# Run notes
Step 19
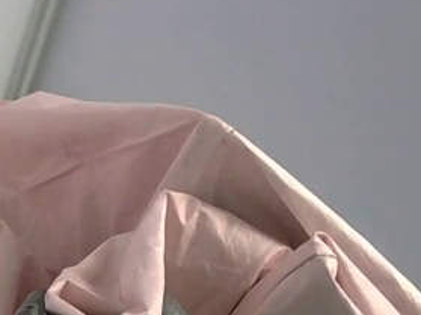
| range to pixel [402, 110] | 27.8 inches. |
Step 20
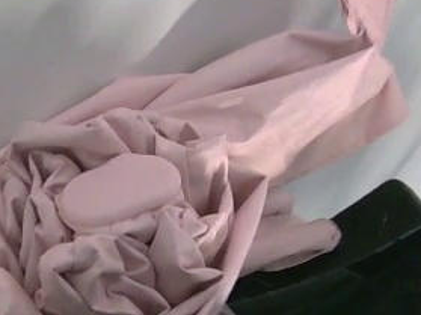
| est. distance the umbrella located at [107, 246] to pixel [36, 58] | 1.9 inches. |
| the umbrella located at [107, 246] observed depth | 4.2 inches. |
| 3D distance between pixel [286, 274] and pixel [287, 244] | 0.4 inches. |
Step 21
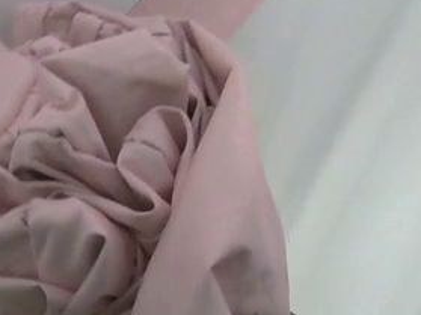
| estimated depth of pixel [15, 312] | 3.9 inches. |
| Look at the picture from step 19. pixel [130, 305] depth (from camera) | 4.7 inches. |
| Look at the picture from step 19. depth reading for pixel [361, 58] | 27.8 inches. |
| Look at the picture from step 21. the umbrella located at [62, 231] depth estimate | 3.7 inches. |
